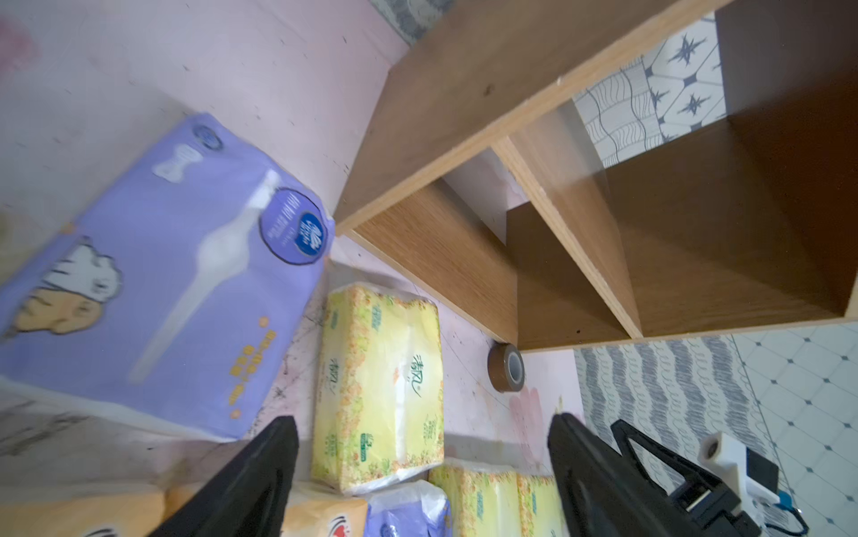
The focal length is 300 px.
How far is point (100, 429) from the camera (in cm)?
14.7
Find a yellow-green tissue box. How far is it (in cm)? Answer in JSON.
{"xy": [380, 390], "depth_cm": 21.6}
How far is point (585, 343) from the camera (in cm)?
37.6
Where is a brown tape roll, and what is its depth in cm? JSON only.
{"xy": [505, 356], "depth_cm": 39.5}
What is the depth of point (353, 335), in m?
0.214
